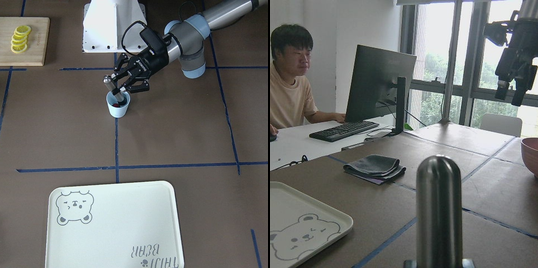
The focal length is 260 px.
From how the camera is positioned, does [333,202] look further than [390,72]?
No

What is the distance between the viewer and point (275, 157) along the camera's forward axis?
3.495ft

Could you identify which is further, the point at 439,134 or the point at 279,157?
the point at 439,134

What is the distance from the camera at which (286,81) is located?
1.618 meters

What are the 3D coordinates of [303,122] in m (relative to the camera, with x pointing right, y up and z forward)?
(-0.685, 0.078, 1.819)

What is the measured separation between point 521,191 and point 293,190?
21.79 inches

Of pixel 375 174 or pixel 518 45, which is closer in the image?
pixel 518 45

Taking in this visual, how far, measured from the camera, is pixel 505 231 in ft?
1.613

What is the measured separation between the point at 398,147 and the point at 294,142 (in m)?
0.587

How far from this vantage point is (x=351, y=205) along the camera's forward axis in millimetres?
554

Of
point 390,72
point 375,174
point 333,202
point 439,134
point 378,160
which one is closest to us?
point 333,202

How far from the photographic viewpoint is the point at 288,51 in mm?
1512

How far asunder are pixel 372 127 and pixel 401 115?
1.218 ft

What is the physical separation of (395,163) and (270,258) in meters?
0.394

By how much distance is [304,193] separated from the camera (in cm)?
58.9

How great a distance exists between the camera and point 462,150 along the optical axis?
971 mm

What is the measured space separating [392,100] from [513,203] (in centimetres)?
90.3

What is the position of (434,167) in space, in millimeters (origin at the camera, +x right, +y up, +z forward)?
(13, -15, 112)

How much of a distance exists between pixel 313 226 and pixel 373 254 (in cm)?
13.0

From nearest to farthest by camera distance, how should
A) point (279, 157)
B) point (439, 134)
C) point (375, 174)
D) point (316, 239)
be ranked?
point (316, 239)
point (375, 174)
point (279, 157)
point (439, 134)

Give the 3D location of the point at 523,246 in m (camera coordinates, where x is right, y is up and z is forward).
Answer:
(0.214, -0.201, 0.451)

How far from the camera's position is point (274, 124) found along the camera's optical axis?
1.584 meters

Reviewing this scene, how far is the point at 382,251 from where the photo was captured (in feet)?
1.385
